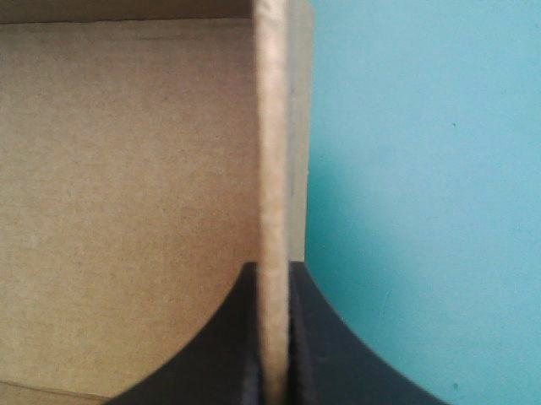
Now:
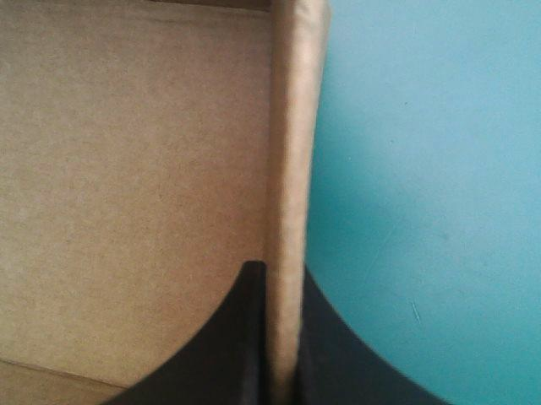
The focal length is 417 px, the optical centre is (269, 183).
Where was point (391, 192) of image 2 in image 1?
[337, 245]
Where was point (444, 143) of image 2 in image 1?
[368, 214]
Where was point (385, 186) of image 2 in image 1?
[333, 241]
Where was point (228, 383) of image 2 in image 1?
on the gripper
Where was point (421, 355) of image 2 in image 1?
hidden
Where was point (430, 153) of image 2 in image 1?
[360, 220]
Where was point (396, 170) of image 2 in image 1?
[340, 231]
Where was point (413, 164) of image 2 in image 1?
[350, 227]
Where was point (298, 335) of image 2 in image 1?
on the gripper
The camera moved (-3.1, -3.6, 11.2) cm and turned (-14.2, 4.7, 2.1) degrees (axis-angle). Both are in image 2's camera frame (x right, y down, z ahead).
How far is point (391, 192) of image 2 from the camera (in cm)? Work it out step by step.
In image 1: (337, 245)
Lens distortion: small
Without the rotation = (337, 245) rotated by (14.2, -4.7, -2.1) degrees = (302, 139)
Parallax in x = 302 - 391 = -89 px
Pixels from centre = 302 - 269 = 33 px
Depth = (focal length · move right - pixels from centre · move ahead) / parallax = (417 · (-3.1) - 33 · 11.2) / (-89) = (-1292.7 - 369.6) / (-89) = -1662.3 / (-89) = 18.7 cm
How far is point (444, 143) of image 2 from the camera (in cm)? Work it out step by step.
In image 1: (368, 214)
Lens distortion: small
Without the rotation = (368, 214) rotated by (14.2, -4.7, -2.1) degrees = (333, 107)
Parallax in x = 333 - 444 = -111 px
Pixels from centre = 333 - 269 = 64 px
Depth = (focal length · move right - pixels from centre · move ahead) / parallax = (417 · (-3.1) - 64 · 11.2) / (-111) = (-1292.7 - 716.8) / (-111) = -2009.5 / (-111) = 18.1 cm
